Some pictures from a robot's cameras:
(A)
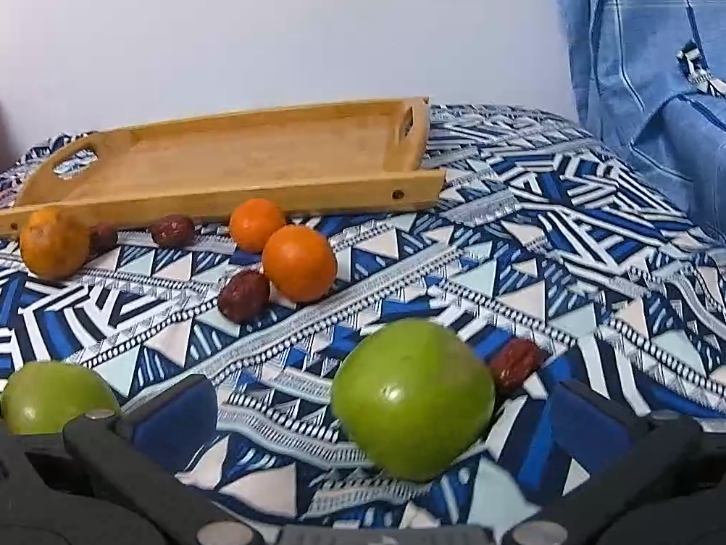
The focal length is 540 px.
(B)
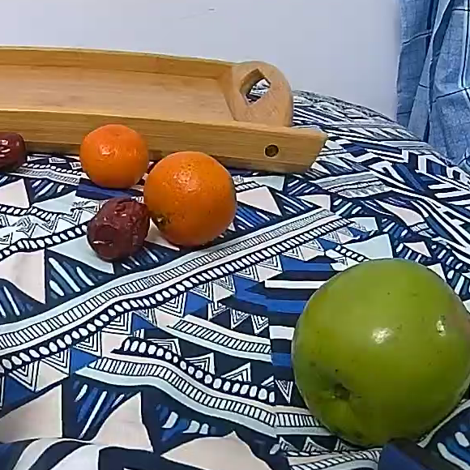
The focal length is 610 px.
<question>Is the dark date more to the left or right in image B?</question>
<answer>left</answer>
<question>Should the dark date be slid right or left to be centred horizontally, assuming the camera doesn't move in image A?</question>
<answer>left</answer>
